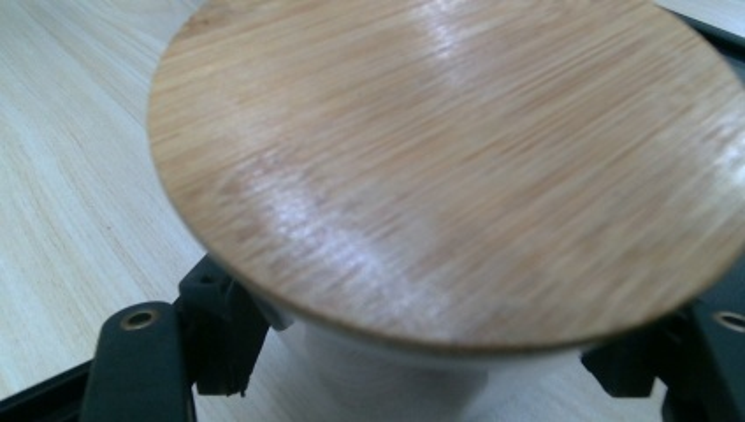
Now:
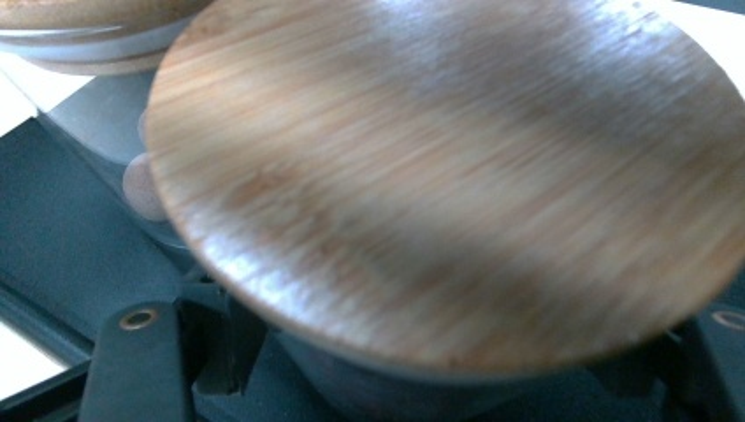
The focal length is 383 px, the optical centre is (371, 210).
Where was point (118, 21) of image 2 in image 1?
out of view
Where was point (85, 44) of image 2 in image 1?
out of view
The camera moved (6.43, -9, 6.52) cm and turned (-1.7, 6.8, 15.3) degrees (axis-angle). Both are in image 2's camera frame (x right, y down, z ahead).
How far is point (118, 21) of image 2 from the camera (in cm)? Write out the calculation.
Same point in image 1: out of view, so can't triangulate
Depth ~ 6.3 cm
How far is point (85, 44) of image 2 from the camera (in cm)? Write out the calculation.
Same point in image 1: out of view, so can't triangulate
Depth ~ 6.5 cm
